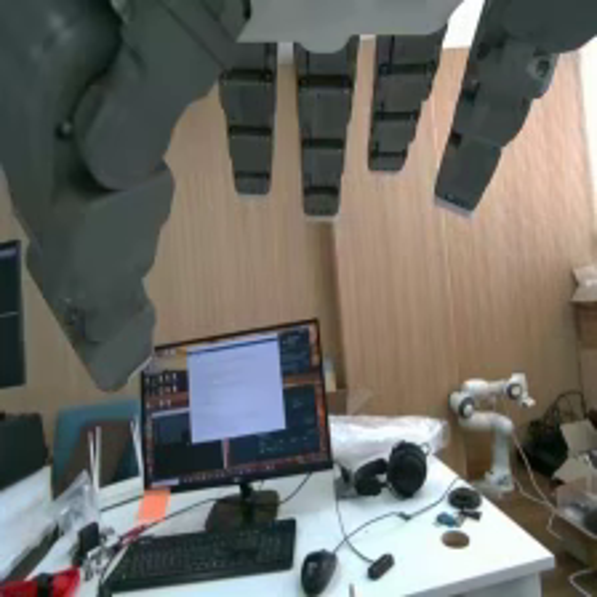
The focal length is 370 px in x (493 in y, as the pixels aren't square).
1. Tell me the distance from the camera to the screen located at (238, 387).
Its depth is about 1.05 m.
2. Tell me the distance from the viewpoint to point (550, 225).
2.78 m or so.
